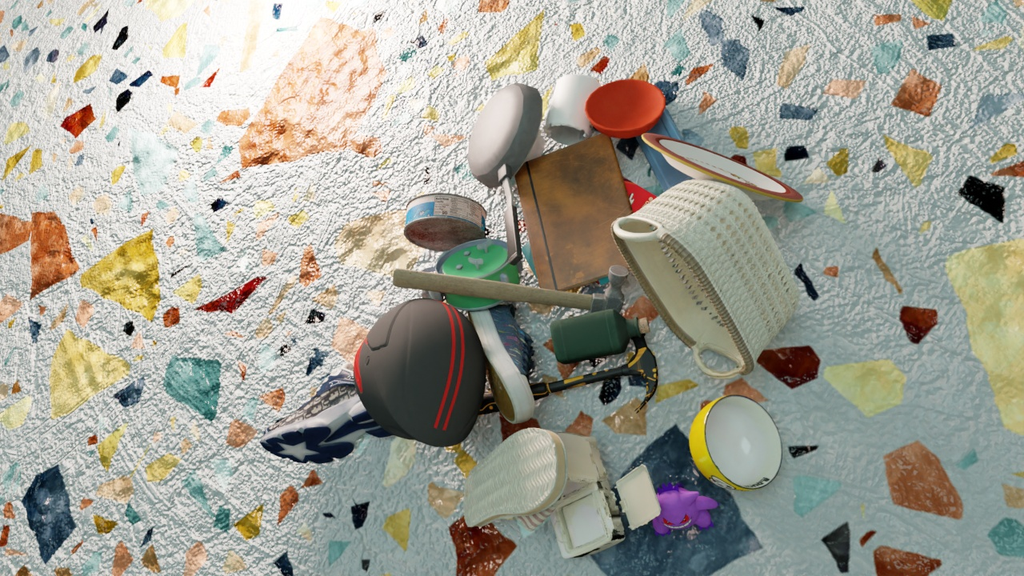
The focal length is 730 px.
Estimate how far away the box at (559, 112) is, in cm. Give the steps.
Edges: (571, 73), (539, 156)
True span across the view ~ 14.3 cm
Span in pixels = sqrt((571 - 539)**2 + (156 - 73)**2) = 89 px
Depth = focal length * true span / span in pixels = 730 * 14.3 / 89 = 117.3 cm
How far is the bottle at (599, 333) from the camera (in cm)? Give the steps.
Edges: (552, 344), (647, 325)
True span across the view ~ 13.4 cm
Span in pixels = sqrt((647 - 552)**2 + (344 - 325)**2) = 97 px
Depth = focal length * true span / span in pixels = 730 * 13.4 / 97 = 100.8 cm
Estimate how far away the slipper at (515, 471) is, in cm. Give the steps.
Edges: (465, 481), (567, 481)
True span across the view ~ 13.2 cm
Span in pixels = 567 - 465 = 102 px
Depth = focal length * true span / span in pixels = 730 * 13.2 / 102 = 94.5 cm
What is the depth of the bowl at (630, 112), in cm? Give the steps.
Edges: (584, 108), (664, 107)
True span across the view ~ 12.3 cm
Span in pixels = sqrt((664 - 584)**2 + (108 - 107)**2) = 80 px
Depth = focal length * true span / span in pixels = 730 * 12.3 / 80 = 112.2 cm
